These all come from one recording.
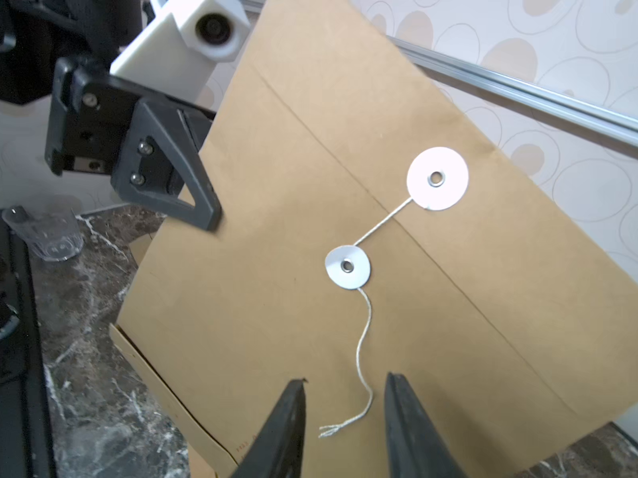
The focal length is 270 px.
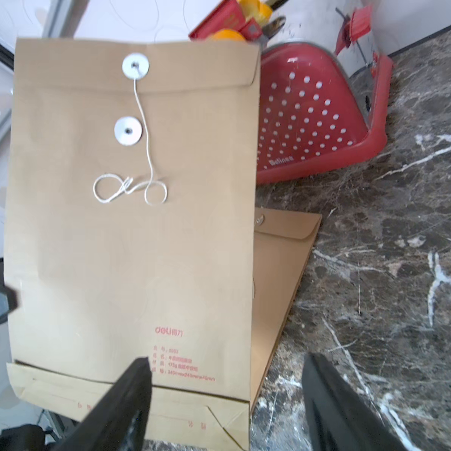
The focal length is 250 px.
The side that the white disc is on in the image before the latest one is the right.
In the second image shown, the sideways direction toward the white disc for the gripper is left.
